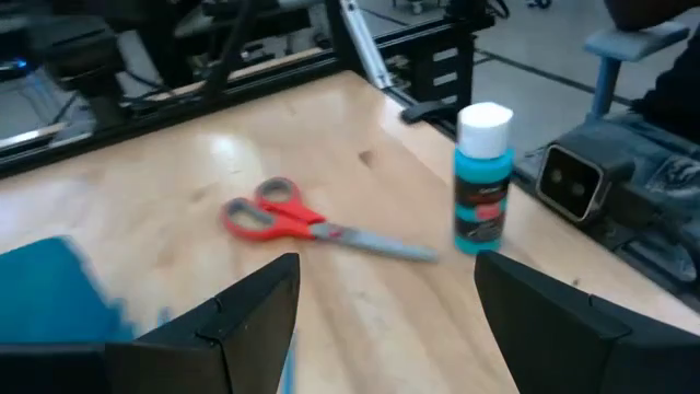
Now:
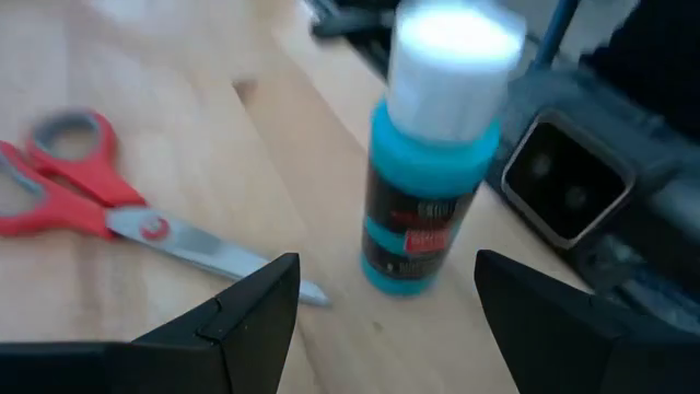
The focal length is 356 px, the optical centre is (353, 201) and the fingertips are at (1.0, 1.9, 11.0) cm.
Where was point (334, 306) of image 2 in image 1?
[441, 262]
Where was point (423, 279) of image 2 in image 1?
[492, 241]
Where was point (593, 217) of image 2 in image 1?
[589, 199]
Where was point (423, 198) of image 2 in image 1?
[482, 185]
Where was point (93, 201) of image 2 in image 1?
[299, 221]
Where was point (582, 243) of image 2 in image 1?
[589, 217]
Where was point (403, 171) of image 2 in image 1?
[470, 173]
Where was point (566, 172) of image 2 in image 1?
[569, 176]
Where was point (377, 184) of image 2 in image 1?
[458, 183]
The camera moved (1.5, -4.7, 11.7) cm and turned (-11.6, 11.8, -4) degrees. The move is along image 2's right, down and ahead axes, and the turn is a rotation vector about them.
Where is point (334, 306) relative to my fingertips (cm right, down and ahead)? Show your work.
Same point in image 1: (441, 262)
Lens distortion: small
Without the rotation = (441, 262) rotated by (11.6, -11.8, 4) degrees = (363, 192)
Shift in y = 192 - 306 = -114 px
Pixels from centre = 192 - 201 = -9 px
Depth = (focal length * move down - pixels from centre * move ahead) / shift = (356 * (-4.7) - (-9) * 11.7) / (-114) = (-1673.2 - (-105.3)) / (-114) = -1567.9 / (-114) = 13.8 cm
Right of the camera = (x - centre x) * depth / focal length = (334 - 353) * 13.8 / 356 = -0.7 cm
Down from the camera = (y - centre y) * depth / focal length = (306 - 201) * 13.8 / 356 = 4.1 cm
From the fingertips = (right, down, depth) - fingertips = (-0.7, 4.1, 13.8) - (1.0, 1.9, 11.0) = (-1.7, 2.2, 2.8) cm
Between the fingers? no
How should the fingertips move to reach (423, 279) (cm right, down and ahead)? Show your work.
Same point in image 1: (492, 241)
Lens distortion: small
Without the rotation = (492, 241) rotated by (11.6, -11.8, 4) degrees = (412, 175)
Shift in y = 175 - 279 = -104 px
Pixels from centre = 175 - 201 = -26 px
Depth = (focal length * move down - pixels from centre * move ahead) / shift = (356 * (-4.7) - (-26) * 11.7) / (-104) = (-1673.2 - (-304.2)) / (-104) = -1369 / (-104) = 13.2 cm
Right of the camera = (x - centre x) * depth / focal length = (423 - 353) * 13.2 / 356 = 2.6 cm
Down from the camera = (y - centre y) * depth / focal length = (279 - 201) * 13.2 / 356 = 2.9 cm
From the fingertips = (right, down, depth) - fingertips = (2.6, 2.9, 13.2) - (1.0, 1.9, 11.0) = (1.6, 1.0, 2.2) cm
Between the fingers? no
